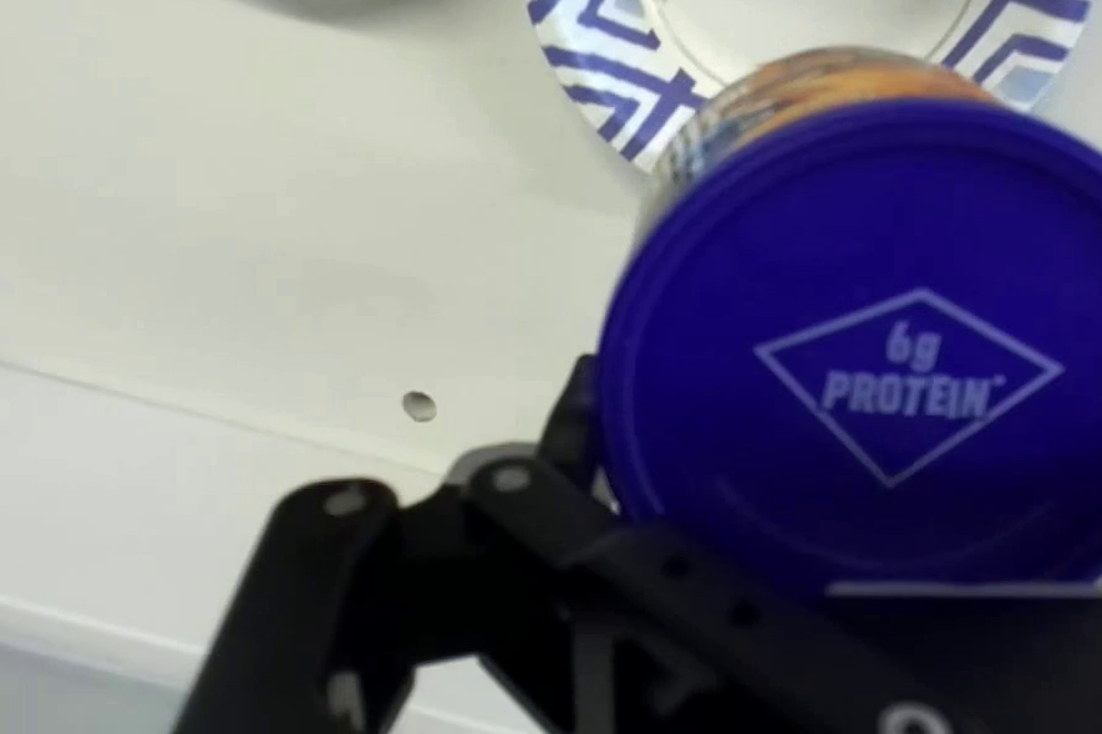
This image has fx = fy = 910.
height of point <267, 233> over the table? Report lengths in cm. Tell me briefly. Point <267, 233> is 0.0cm above the table.
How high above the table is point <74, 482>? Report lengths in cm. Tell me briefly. Relative to the table, the height of point <74, 482> is 4.7cm.
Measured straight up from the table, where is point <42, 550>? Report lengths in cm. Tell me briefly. Point <42, 550> is 7.7cm above the table.
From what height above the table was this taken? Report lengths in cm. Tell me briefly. The lens's height over the table is 28.4cm.
